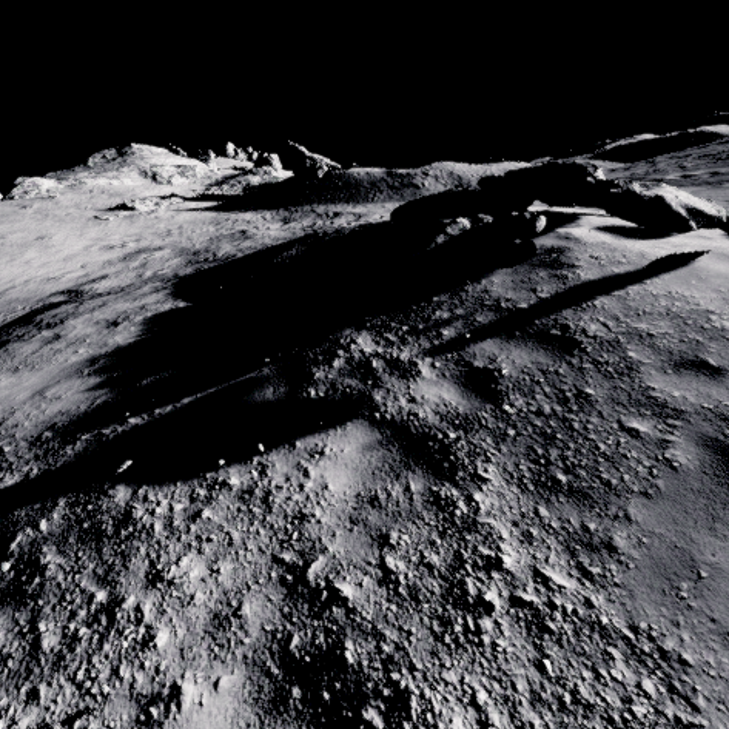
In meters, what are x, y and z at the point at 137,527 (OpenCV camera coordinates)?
(-1.58, 1.16, 3.59)

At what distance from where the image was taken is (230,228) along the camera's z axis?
106 ft

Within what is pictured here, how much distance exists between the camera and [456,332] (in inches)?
229

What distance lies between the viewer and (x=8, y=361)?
8.60 metres

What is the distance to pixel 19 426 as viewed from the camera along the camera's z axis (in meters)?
5.79

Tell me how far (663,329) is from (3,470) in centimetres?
657

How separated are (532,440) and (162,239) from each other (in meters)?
29.7

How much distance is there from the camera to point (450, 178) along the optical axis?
115 ft

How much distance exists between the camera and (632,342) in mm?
4886

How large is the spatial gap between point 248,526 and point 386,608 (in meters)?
1.17

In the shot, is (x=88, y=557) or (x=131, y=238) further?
(x=131, y=238)

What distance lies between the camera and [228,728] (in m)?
2.44

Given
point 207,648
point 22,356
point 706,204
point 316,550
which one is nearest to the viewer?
point 207,648

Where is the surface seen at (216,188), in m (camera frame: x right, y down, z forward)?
(-14.39, -17.32, 50.03)

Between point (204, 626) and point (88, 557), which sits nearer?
point (204, 626)

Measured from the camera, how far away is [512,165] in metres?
39.5

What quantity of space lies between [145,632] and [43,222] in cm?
3931

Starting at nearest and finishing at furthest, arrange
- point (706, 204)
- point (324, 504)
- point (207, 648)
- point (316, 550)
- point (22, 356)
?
point (207, 648)
point (316, 550)
point (324, 504)
point (706, 204)
point (22, 356)

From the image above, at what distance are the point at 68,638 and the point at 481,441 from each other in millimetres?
3107

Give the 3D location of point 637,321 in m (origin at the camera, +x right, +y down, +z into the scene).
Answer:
(2.99, -0.47, 5.18)

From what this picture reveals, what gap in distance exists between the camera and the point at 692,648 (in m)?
2.55

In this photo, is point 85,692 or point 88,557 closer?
point 85,692

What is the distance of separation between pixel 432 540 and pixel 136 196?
49.2m
